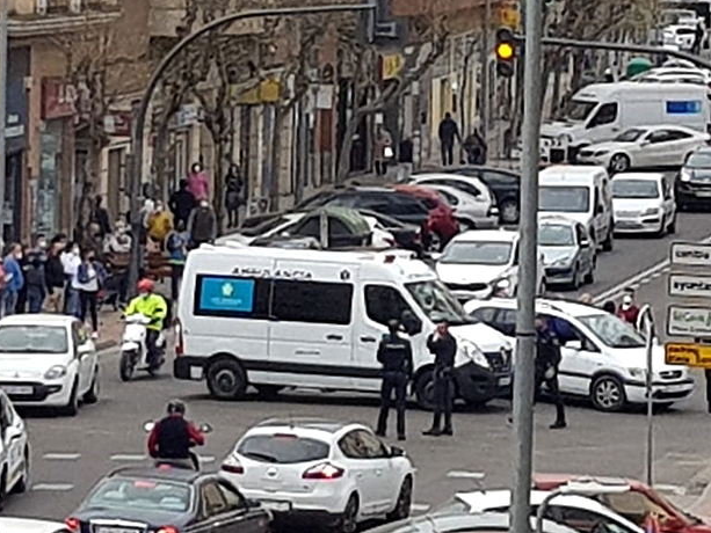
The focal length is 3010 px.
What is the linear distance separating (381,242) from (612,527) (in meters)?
29.1

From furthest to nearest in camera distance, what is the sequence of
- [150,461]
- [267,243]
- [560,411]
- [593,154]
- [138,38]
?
[593,154], [138,38], [267,243], [560,411], [150,461]

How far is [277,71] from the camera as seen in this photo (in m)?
73.5

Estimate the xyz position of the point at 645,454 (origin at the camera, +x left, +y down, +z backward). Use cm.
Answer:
(-370, 241, -3855)

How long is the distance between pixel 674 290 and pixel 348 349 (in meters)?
10.1

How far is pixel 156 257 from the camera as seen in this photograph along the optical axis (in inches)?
2176

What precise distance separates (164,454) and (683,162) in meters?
47.2

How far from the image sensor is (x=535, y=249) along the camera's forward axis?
20116 mm

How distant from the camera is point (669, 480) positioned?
37.4 m

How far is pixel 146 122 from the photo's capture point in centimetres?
6481

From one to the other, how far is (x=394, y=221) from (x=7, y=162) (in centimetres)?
847

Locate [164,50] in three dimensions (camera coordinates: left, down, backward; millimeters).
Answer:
(4182, -4728, -65834)

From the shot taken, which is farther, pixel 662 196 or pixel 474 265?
pixel 662 196

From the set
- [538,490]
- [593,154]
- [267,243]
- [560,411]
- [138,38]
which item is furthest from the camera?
[593,154]

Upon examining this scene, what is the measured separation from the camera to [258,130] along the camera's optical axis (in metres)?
76.7

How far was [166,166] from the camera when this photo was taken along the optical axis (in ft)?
221

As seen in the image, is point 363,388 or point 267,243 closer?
point 363,388

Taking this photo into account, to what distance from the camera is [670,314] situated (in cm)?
3228

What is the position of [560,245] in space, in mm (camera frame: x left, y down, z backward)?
(-3877, -405, -57059)

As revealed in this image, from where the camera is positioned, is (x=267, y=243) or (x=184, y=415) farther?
(x=267, y=243)

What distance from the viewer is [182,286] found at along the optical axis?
1675 inches

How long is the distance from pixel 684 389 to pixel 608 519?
16.0 meters

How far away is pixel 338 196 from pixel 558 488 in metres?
36.6
